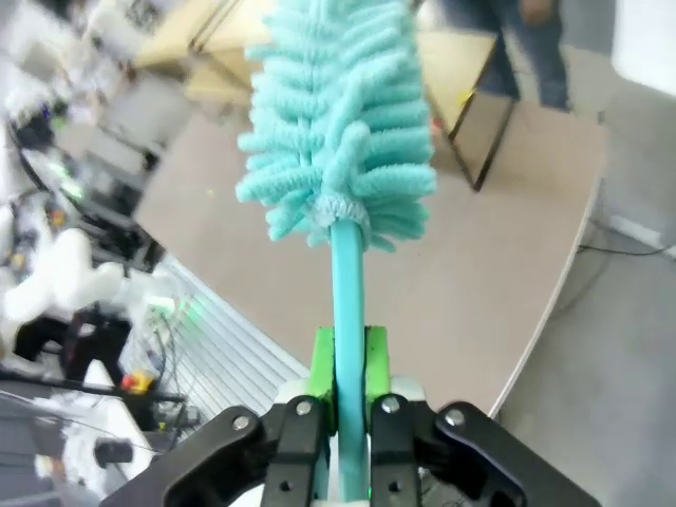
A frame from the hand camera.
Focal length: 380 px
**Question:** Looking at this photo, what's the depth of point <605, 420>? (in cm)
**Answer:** 100.1 centimetres.

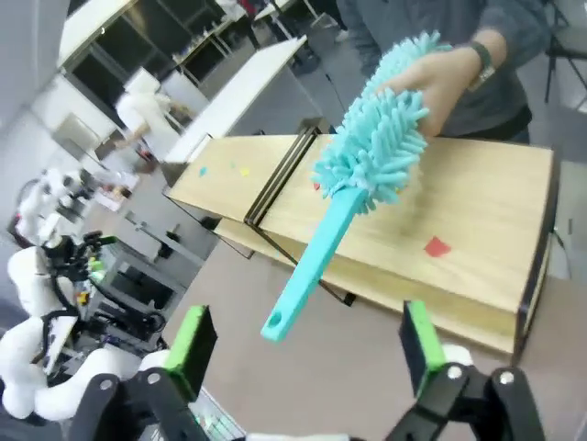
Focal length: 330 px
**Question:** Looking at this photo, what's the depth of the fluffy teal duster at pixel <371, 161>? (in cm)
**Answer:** 28.2 centimetres.

